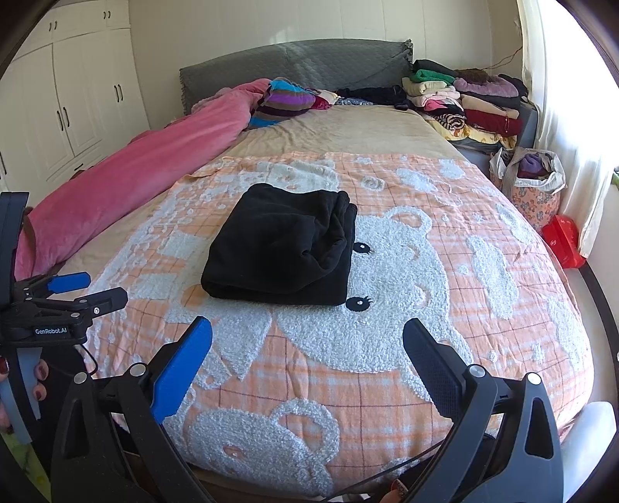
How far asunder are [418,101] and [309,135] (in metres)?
1.051

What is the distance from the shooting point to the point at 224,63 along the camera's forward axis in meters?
1.554

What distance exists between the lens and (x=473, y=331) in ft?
0.793

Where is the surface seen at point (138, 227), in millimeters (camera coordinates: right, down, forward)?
(-440, -70, 501)

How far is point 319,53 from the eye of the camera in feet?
4.809

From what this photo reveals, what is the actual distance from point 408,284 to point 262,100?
119.4cm

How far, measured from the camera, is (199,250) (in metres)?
0.412

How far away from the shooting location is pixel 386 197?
1.608 feet

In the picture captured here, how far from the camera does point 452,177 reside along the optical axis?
0.553 m

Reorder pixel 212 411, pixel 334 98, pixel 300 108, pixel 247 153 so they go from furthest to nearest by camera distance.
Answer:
pixel 334 98 → pixel 300 108 → pixel 247 153 → pixel 212 411

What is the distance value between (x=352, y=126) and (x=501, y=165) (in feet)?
3.170

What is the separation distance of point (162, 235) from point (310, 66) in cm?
190.7

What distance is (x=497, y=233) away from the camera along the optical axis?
0.368 m

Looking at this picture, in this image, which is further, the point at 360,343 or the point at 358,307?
the point at 358,307

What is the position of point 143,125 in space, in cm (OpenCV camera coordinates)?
(-198.5, -155.8, 204.9)

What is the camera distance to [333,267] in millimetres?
278

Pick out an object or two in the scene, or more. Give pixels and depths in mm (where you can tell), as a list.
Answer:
- blanket [483,293]: 278 mm
- black garment [282,247]: 285 mm
- grey headboard [293,65]: 1547 mm
- red box [563,240]
- floral bag [530,190]

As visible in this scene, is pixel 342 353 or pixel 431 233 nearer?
pixel 342 353
